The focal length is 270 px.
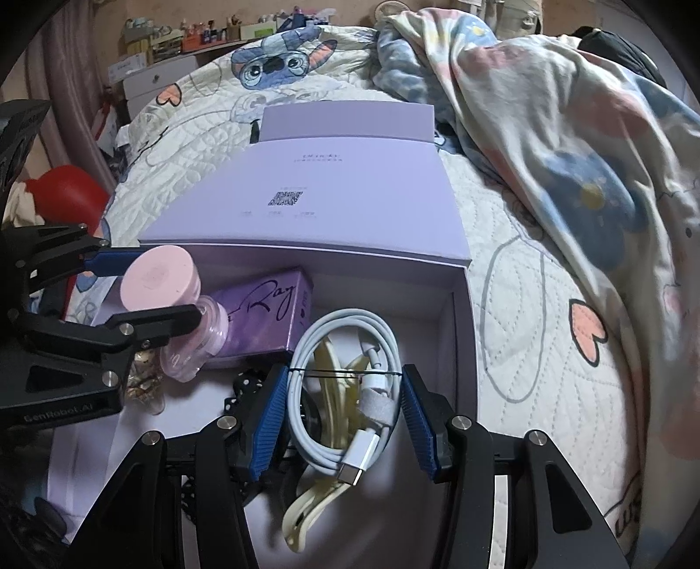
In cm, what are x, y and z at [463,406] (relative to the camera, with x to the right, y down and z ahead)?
(5.0, 4.5, 9.9)

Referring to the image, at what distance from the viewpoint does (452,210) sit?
0.150 meters

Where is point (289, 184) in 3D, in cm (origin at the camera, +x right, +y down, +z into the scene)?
(-4.0, -8.4, 18.1)

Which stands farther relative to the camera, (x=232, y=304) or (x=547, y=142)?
(x=547, y=142)

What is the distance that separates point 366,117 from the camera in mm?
271

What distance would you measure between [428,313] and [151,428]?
0.200 meters

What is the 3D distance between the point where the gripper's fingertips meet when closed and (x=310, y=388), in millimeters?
21

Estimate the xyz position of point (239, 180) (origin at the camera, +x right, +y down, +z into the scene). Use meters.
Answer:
(-0.088, -0.100, 0.199)

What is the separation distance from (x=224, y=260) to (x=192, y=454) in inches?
4.69

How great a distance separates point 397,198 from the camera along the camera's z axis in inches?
6.27

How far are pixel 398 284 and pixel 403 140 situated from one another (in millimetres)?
218

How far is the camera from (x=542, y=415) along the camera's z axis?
126mm

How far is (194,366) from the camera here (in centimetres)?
13.4

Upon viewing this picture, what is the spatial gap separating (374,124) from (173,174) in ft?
0.860

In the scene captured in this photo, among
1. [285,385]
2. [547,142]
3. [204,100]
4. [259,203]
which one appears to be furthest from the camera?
[204,100]

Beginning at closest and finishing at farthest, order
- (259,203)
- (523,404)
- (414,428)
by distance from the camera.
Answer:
(414,428)
(523,404)
(259,203)

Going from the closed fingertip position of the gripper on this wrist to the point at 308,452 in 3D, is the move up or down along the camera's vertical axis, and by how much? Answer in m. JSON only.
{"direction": "down", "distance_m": 0.024}

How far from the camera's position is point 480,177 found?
0.267 m

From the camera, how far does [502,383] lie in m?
0.140

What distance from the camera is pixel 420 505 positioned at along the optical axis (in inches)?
4.16

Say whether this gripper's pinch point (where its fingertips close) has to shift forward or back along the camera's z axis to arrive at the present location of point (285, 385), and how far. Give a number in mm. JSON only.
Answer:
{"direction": "back", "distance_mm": 20}

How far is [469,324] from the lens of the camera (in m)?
0.109

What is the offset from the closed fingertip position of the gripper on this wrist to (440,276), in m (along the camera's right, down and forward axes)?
(0.048, -0.048, 0.003)

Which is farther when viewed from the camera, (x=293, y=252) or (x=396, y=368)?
(x=293, y=252)

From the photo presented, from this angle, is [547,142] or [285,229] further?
[547,142]

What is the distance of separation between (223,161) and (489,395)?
36.2 centimetres

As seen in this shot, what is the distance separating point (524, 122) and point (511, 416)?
1.032 ft
